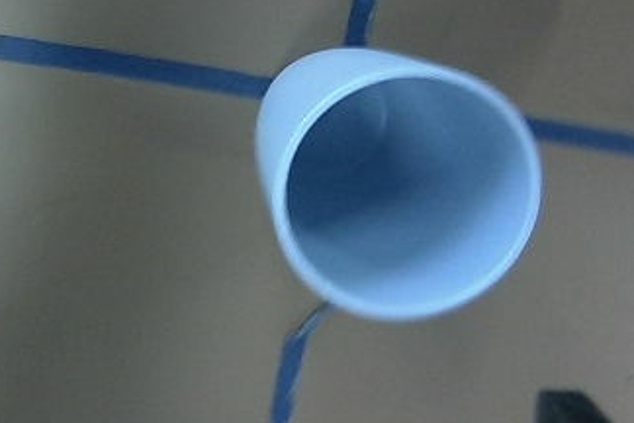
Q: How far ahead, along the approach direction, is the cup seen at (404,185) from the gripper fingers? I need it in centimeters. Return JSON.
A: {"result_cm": 21.4}
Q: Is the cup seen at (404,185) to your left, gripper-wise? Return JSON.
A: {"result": false}
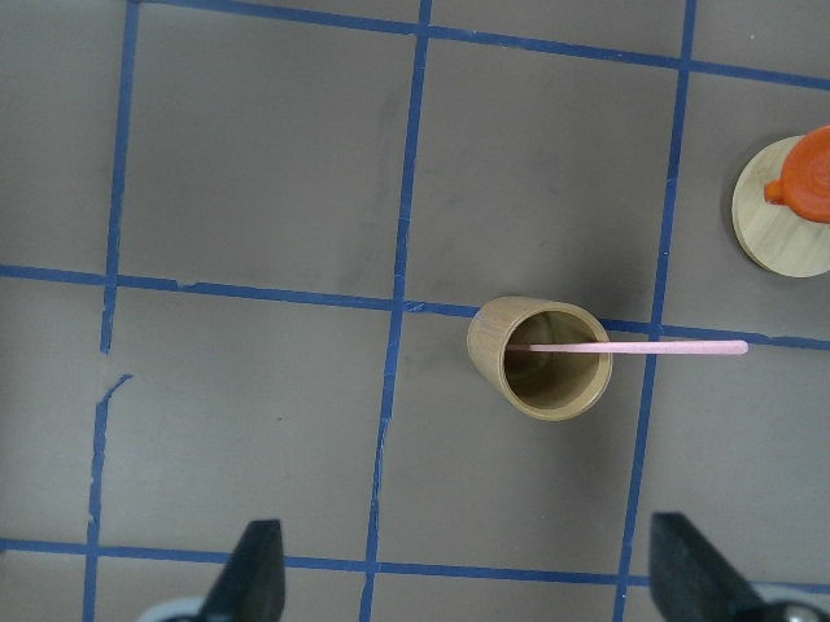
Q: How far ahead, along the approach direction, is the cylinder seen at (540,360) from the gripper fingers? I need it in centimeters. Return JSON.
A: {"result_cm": 37.2}
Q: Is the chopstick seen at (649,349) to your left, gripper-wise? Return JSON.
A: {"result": false}
